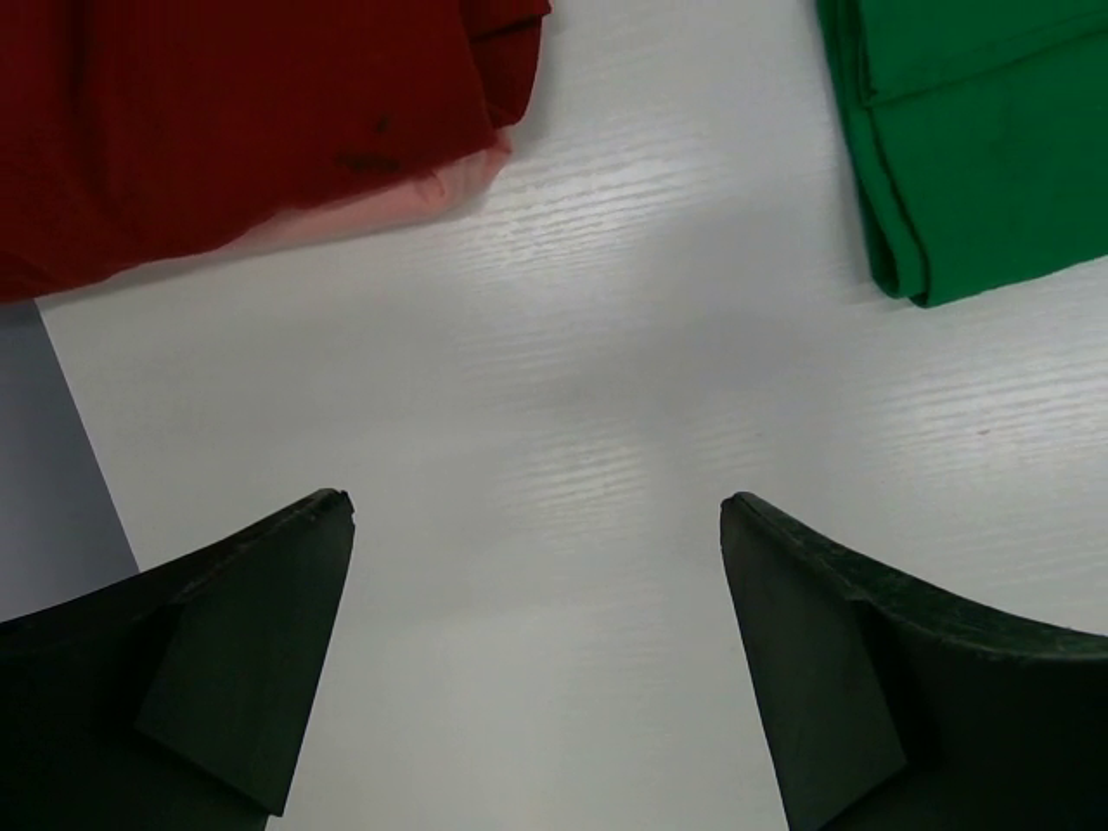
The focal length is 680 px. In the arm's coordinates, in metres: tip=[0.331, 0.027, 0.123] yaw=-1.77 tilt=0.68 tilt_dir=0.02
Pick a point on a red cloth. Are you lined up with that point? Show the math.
Red cloth: at (167, 122)
Going straight down, the gripper lands at: (594, 400)
Offset right in the image ≈ -0.118 m
Offset up in the image ≈ 0.093 m
Image right, in the arm's axes = (cos(yaw), sin(yaw)) = (cos(-1.77), sin(-1.77)) = (-0.198, -0.980)
Image up, in the arm's axes = (-sin(yaw), cos(yaw)) = (0.980, -0.198)
Move = offset right × image right + offset up × image up = -0.118 × (-0.198, -0.980) + 0.093 × (0.980, -0.198) = (0.115, 0.097) m
Target = tip + move = (0.331, 0.027) + (0.115, 0.097) = (0.446, 0.124) m
Length of the move = √(0.115² + 0.097²) = 0.150 m
Lined up (within 0.02 m)? 0.150 ≥ 0.02, so no
